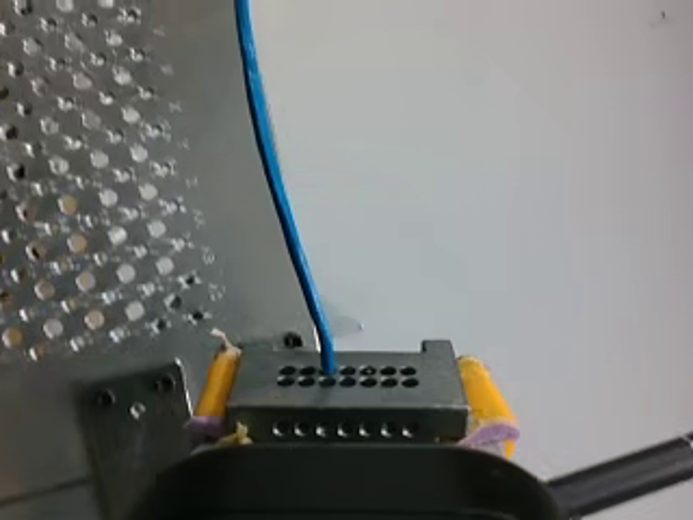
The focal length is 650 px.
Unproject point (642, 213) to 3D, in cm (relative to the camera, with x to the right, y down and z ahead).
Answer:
(19.8, -3.1, 44.2)

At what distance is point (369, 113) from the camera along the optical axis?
38.5 cm

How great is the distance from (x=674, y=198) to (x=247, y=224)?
0.294 meters

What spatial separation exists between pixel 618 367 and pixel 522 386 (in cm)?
7.1

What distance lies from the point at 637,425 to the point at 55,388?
0.368 meters

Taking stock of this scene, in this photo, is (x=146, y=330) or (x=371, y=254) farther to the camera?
(x=371, y=254)

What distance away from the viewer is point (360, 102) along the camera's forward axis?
0.383m

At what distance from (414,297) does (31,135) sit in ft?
0.748

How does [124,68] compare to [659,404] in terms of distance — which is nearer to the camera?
[124,68]

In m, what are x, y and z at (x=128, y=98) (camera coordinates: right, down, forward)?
(-0.114, -0.084, 0.344)

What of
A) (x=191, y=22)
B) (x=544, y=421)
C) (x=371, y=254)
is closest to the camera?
(x=191, y=22)

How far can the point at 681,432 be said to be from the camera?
457 mm

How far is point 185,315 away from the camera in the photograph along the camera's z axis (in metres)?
0.348

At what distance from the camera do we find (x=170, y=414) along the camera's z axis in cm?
34.0

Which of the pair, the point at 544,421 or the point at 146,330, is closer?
the point at 146,330

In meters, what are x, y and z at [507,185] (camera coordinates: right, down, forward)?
(0.102, -0.047, 0.414)

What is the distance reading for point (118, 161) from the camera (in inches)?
13.45

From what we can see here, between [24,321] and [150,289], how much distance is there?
0.206 ft

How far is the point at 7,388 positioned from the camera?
32.5cm

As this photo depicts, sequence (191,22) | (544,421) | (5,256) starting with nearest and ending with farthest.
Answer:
(5,256)
(191,22)
(544,421)

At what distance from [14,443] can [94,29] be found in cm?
21.5

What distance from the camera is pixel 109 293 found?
13.34 inches

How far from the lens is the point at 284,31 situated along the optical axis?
371 mm
